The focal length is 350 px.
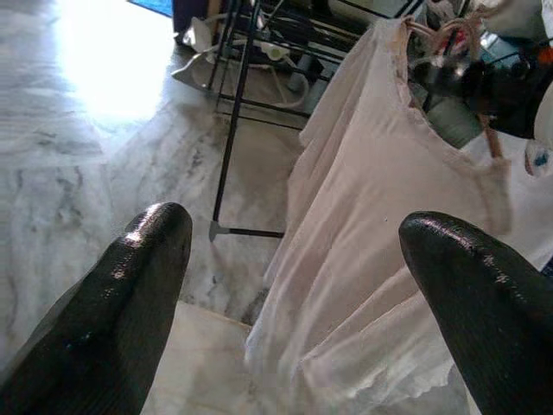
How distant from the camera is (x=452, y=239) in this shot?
3.20 inches

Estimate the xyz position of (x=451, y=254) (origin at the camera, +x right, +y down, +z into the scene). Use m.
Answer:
(0.040, 0.011, 0.081)

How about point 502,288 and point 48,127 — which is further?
point 48,127

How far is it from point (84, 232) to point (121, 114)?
0.527 meters

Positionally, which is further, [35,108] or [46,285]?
[35,108]

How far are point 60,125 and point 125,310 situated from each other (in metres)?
1.260

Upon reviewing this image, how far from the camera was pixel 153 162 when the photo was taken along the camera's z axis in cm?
113.5

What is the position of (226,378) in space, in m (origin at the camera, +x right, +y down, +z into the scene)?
(-0.116, 0.381, 0.781)

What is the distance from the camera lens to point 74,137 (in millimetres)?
1085

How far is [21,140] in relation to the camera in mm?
1011

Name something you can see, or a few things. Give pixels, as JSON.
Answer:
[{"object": "pale pink garment", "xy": [371, 259]}]

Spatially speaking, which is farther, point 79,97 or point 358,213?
point 79,97

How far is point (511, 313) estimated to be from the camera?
6.2 cm

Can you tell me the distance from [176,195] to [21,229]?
0.394m

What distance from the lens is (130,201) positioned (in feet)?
3.273

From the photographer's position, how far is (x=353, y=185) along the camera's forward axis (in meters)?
0.442

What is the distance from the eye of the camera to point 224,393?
0.759 metres

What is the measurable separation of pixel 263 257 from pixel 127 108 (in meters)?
0.754
